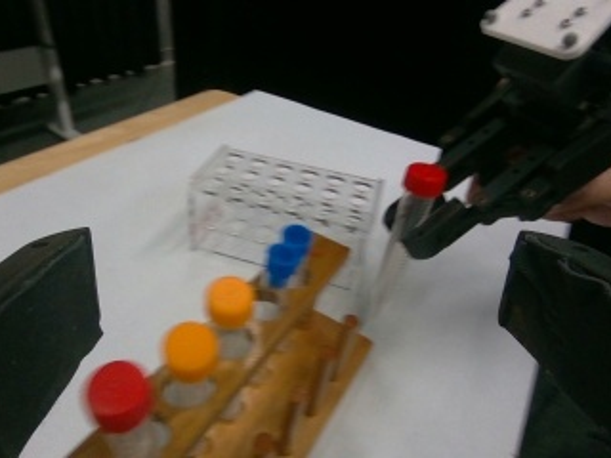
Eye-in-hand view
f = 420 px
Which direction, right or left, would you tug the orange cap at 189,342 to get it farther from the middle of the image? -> left
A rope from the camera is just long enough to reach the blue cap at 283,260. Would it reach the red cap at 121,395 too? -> yes
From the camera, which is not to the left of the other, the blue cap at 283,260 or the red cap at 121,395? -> the blue cap
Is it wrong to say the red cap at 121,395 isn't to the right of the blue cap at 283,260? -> no
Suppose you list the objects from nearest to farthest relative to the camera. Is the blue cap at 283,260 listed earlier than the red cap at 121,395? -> no
